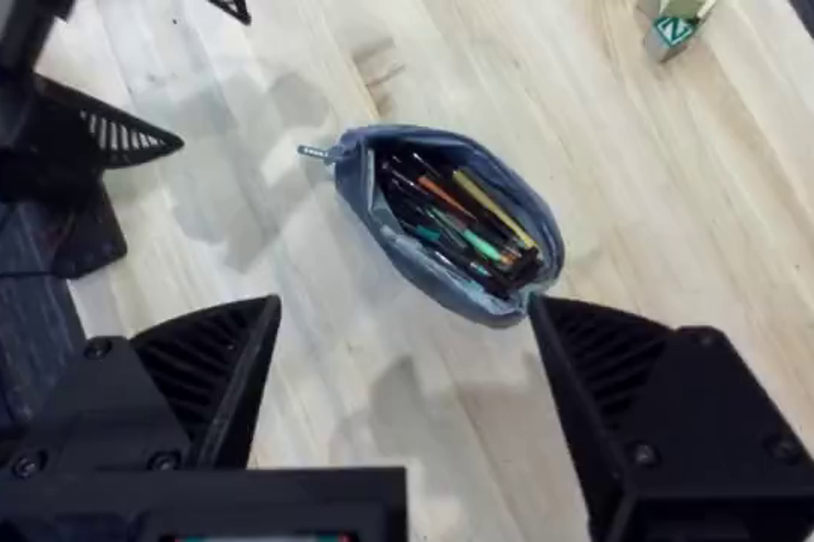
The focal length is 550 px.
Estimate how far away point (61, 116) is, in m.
0.34
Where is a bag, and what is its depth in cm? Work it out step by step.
Position in the image: (460, 294)
Opposite edges: (388, 255), (490, 153)
Size in the image = √((490 - 388)² + (255 - 153)²) = 144 px
Physical size ≈ 11.7 cm
Depth = focal length × physical size / size in the image = 550 × 11.7 / 144 = 44.7 cm
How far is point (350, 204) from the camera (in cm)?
52.8
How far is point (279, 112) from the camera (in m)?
0.56
